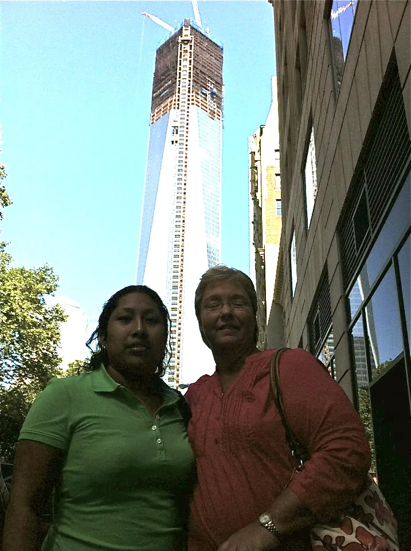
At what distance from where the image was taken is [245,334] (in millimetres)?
2408

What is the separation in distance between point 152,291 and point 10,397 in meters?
20.7

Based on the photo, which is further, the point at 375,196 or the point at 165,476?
the point at 375,196

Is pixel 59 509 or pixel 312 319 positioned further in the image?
pixel 312 319

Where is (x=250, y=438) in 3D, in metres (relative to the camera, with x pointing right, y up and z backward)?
(0.18, -0.66, -2.03)

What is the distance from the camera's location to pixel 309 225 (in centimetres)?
1217

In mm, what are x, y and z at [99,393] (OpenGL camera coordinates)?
(-467, -519, -2221)

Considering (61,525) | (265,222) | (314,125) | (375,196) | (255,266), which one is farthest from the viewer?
(255,266)

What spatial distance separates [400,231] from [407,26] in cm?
219

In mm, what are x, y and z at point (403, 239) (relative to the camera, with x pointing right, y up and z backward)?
(2289, 420, -5816)

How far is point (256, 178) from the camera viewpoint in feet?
122

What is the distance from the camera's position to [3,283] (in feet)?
68.5

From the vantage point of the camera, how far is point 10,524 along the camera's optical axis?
75.1 inches

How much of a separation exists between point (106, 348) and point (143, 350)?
26 cm

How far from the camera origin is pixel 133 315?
2.41m

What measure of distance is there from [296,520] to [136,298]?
1208 mm

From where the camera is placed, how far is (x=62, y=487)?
2061mm

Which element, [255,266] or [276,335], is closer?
[276,335]

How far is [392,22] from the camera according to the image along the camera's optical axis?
5.40 meters

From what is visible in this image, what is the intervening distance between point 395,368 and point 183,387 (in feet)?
13.8

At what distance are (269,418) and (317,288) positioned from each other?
972 cm

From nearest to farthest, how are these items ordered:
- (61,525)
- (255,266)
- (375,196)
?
(61,525), (375,196), (255,266)

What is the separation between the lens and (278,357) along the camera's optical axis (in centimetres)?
214
